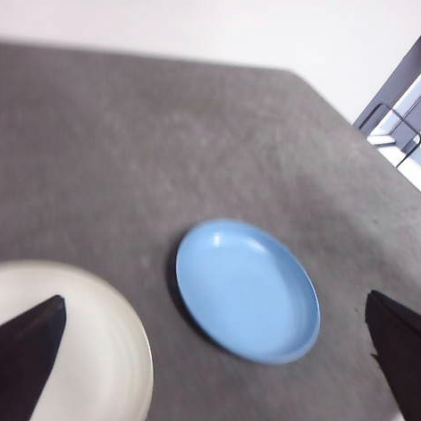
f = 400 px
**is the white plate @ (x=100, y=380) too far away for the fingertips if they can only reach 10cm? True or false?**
True.

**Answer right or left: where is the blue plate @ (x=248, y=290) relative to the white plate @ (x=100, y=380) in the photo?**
right

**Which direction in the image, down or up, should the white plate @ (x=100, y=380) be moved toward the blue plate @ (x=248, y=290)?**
up

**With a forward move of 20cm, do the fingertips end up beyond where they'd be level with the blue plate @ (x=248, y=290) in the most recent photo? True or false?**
False.

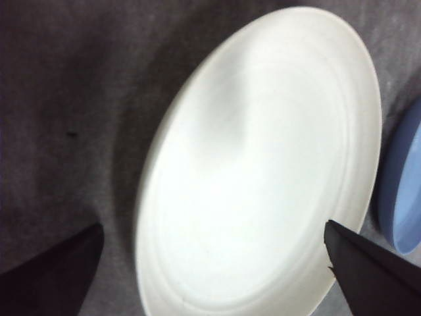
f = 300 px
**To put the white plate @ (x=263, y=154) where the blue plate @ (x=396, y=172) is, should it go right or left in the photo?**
right

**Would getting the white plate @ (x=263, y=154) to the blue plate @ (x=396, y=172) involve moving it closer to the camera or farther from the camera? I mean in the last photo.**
farther

